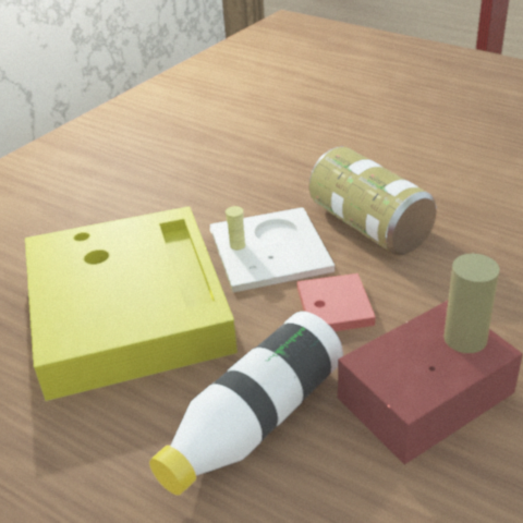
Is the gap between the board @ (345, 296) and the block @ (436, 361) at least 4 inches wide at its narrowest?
no

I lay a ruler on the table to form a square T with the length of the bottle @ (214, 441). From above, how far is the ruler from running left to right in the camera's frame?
roughly 44 deg

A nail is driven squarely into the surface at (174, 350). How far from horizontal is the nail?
roughly 0 deg

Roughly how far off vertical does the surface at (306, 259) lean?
roughly 90 deg

